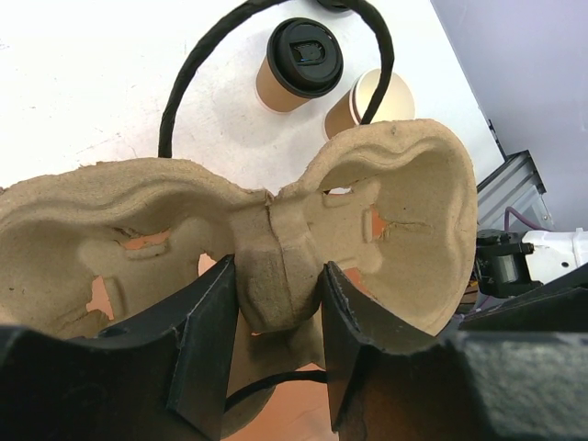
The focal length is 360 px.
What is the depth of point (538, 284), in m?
0.424
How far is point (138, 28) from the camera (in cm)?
40.7
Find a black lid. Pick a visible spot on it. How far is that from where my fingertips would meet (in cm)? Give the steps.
Where the fingertips would meet: pixel (279, 266), depth ≈ 14.9 cm
Black lid: pixel (305, 57), depth ≈ 37.9 cm
Forward = object depth − fingertip depth = 37.9 − 14.9 = 23.0 cm
Right of the fingertips ≈ 1.9 cm
Down from the fingertips ≈ -19.3 cm
Distance = √(forward² + right² + down²) = √(23.0² + 1.9² + (-19.3)²) = 30.1 cm
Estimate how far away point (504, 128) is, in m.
0.695
